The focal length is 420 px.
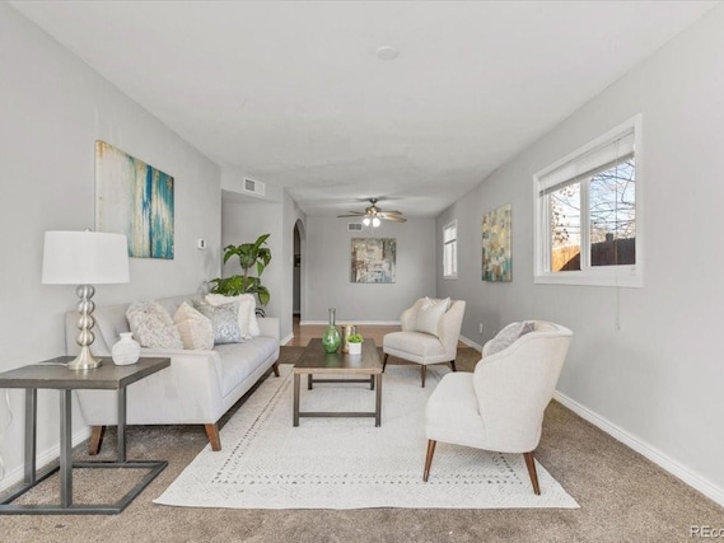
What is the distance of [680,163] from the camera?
2268 millimetres

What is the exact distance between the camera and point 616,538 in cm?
172

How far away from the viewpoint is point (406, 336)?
171 inches

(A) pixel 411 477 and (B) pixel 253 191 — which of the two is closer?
(A) pixel 411 477

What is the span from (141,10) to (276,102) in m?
1.19

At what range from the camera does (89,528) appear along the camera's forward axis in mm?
1805

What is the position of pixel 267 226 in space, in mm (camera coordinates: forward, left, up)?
(6246, 1402, 664)

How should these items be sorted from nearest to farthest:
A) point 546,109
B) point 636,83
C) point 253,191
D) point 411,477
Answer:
point 411,477 → point 636,83 → point 546,109 → point 253,191

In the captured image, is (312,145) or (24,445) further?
(312,145)

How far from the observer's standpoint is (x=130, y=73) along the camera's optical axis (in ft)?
9.22

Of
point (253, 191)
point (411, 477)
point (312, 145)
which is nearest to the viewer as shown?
point (411, 477)

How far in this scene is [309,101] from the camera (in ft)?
10.5

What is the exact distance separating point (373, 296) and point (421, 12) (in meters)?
7.44

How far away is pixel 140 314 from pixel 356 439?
1.64 meters

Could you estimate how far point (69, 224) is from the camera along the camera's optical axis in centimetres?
260

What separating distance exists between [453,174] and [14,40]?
4450 millimetres

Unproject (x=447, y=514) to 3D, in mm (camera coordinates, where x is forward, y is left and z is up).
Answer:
(1888, -386, -1100)

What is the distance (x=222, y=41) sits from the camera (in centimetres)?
240

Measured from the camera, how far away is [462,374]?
2798 mm

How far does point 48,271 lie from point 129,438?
4.34ft

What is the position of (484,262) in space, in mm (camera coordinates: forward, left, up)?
(5646, -1657, 121)

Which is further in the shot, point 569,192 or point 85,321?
point 569,192

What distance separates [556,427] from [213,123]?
371cm
